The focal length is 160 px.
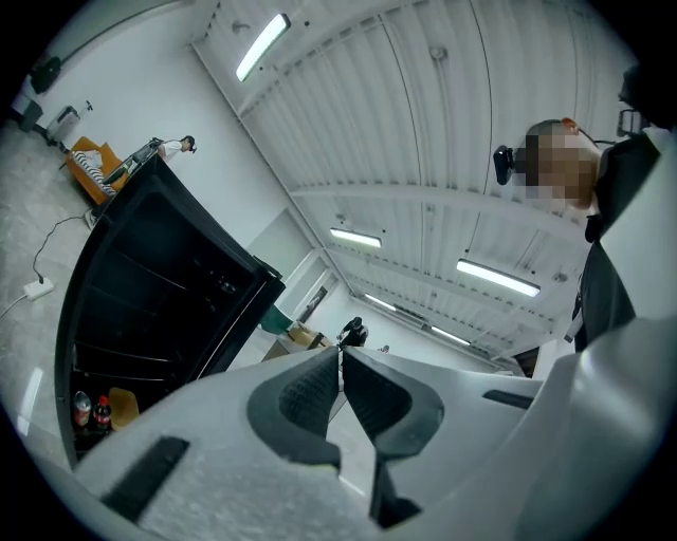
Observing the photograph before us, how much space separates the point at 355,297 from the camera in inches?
204.89

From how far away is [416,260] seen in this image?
287.7cm

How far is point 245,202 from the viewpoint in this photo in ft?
8.83

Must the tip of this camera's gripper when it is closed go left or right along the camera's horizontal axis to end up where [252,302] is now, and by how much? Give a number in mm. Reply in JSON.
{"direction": "left", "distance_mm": 236}

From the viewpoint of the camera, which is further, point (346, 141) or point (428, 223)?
point (428, 223)

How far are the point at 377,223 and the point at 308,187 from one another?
4.970 ft

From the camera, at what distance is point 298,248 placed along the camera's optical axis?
4213 millimetres

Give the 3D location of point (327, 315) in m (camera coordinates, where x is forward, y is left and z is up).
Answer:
(5.200, 0.371, -1.534)

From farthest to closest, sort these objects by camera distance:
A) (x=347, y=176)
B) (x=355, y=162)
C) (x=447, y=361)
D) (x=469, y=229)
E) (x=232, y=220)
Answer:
(x=447, y=361), (x=232, y=220), (x=347, y=176), (x=355, y=162), (x=469, y=229)

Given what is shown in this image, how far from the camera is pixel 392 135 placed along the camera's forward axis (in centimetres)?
135.7

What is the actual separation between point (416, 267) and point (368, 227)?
1260 millimetres

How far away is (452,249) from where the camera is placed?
2.11m

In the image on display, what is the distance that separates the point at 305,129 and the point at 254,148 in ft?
4.14

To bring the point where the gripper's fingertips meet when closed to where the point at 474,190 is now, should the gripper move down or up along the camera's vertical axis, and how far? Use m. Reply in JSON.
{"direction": "up", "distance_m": 0.880}

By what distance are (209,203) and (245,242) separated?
1.03 metres

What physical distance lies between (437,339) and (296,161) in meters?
5.42

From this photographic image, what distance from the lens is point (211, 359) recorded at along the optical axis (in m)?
0.33

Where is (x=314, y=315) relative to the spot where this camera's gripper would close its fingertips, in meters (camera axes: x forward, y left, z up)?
(5.220, 0.824, -1.525)

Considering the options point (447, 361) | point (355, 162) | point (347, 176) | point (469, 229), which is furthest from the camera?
point (447, 361)

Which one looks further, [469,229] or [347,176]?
[347,176]

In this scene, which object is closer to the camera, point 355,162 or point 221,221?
point 355,162

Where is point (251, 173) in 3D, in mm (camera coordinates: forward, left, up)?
(2546, 1647, 1811)

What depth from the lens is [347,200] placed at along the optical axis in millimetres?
2668

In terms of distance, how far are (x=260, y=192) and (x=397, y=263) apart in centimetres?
320.7

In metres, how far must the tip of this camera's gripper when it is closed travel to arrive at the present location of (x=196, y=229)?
0.29

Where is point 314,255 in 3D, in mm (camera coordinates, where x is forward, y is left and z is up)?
(4579, 689, 413)

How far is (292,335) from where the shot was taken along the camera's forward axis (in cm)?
411.2
